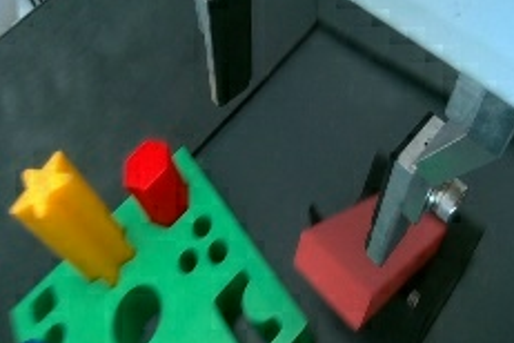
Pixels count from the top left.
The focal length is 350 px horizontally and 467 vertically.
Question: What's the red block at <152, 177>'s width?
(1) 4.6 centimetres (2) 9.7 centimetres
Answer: 1

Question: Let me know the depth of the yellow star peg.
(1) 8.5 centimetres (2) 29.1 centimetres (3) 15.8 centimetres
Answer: 2

